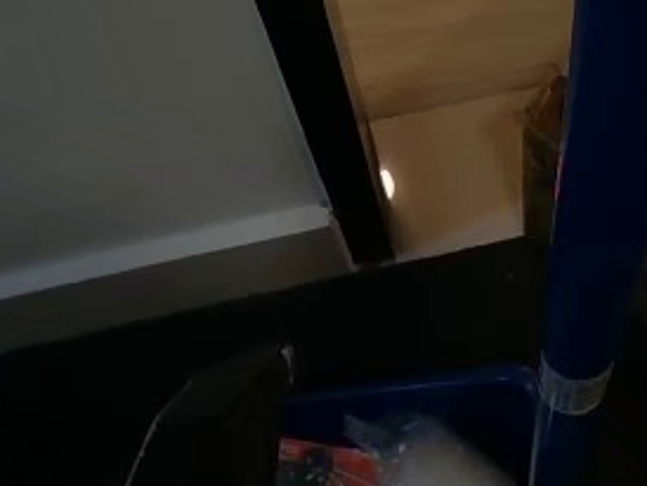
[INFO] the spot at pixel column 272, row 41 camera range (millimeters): 504
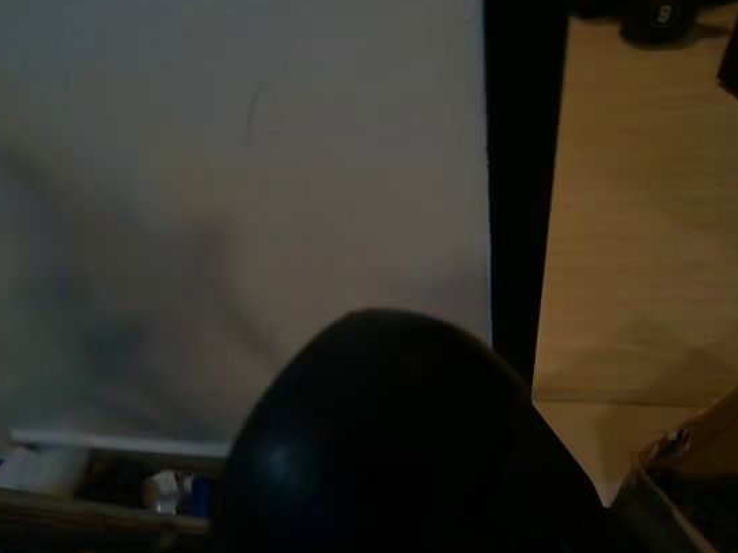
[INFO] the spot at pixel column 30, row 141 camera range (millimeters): 292
